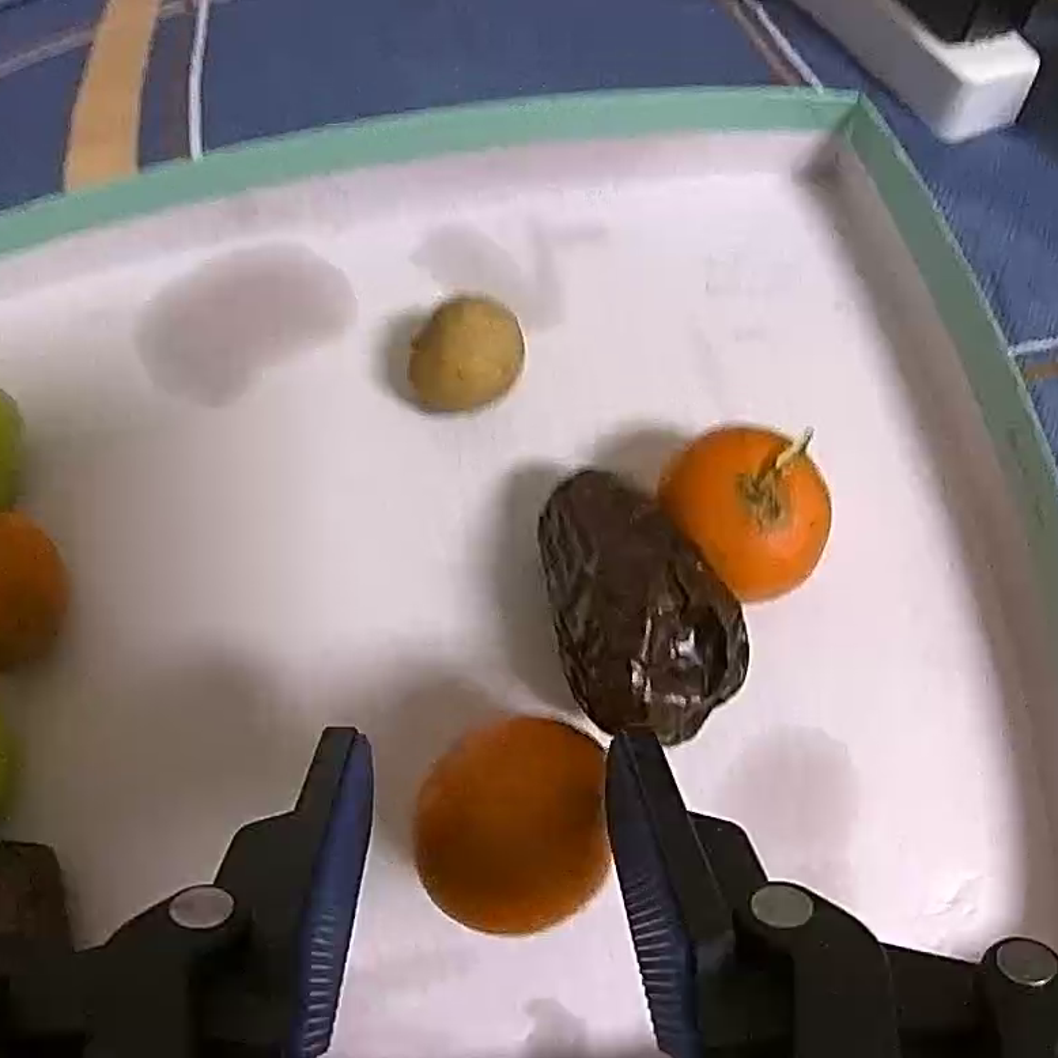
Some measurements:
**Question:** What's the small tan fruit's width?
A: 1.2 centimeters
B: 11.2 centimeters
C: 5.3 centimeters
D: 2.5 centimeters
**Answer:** D: 2.5 centimeters

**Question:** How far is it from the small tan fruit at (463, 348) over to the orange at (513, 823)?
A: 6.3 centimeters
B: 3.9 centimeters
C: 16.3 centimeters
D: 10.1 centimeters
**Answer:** D: 10.1 centimeters

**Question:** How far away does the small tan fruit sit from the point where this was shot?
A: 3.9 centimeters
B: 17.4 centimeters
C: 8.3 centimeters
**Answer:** B: 17.4 centimeters

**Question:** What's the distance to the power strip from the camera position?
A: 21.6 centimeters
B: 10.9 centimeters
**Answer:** A: 21.6 centimeters

